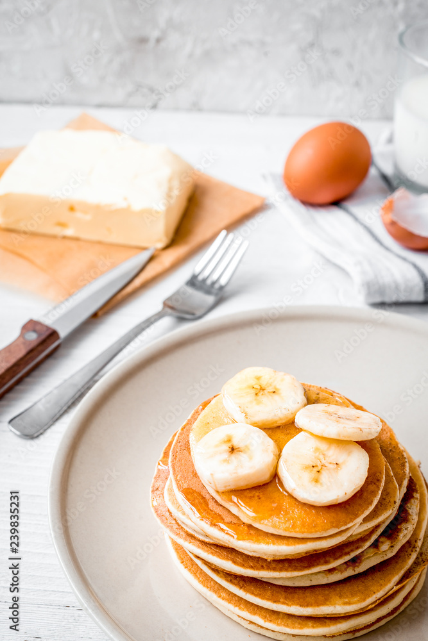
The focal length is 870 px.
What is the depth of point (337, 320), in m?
0.436
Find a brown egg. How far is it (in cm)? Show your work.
Pixel: (327, 163)
Edges: (290, 192), (364, 135)
Apparent size = sqrt((364 - 290)^2 + (192 - 135)^2) = 93 px
True size ≈ 5.8 cm
Depth = focal length * true size / apparent size = 870 * 5.8 / 93 = 54.3 cm
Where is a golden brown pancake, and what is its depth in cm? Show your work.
Pixel: (290, 565)
Edges: (161, 524), (394, 551)
Apparent size = sqrt((394 - 161)^2 + (551 - 524)^2) = 235 px
True size ≈ 9.2 cm
Depth = focal length * true size / apparent size = 870 * 9.2 / 235 = 34.1 cm
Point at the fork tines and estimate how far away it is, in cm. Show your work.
Pixel: (221, 259)
Edges: (205, 282), (238, 236)
Apparent size = sqrt((238 - 205)^2 + (282 - 236)^2) = 57 px
True size ≈ 3.3 cm
Depth = focal length * true size / apparent size = 870 * 3.3 / 57 = 50.4 cm
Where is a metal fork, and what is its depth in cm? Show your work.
Pixel: (172, 306)
Edges: (17, 433), (248, 243)
Apparent size = sqrt((248 - 17)^2 + (433 - 243)^2) = 299 px
True size ≈ 16.6 cm
Depth = focal length * true size / apparent size = 870 * 16.6 / 299 = 48.3 cm
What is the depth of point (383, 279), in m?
0.481
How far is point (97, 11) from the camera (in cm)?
62.2
